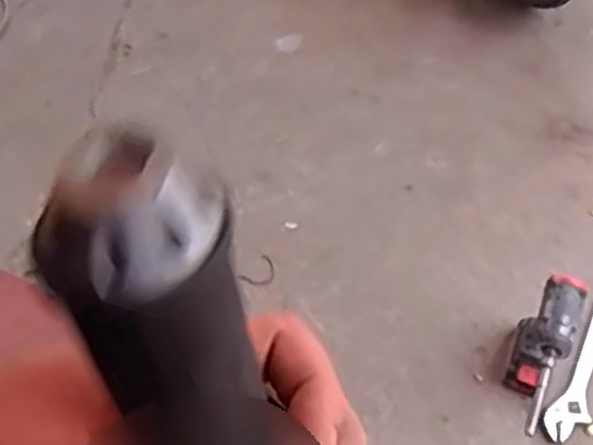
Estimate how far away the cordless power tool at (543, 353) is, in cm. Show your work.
Edge pixels: (587, 288), (525, 425)
Real size parallel to the image plane: about 24.2 cm
Size in the image = sqrt((587 - 525)^2 + (425 - 288)^2) = 150 px
Focal length: about 790 px
Depth = focal length * real size / size in the image = 790 * 24.2 / 150 = 127.5 cm
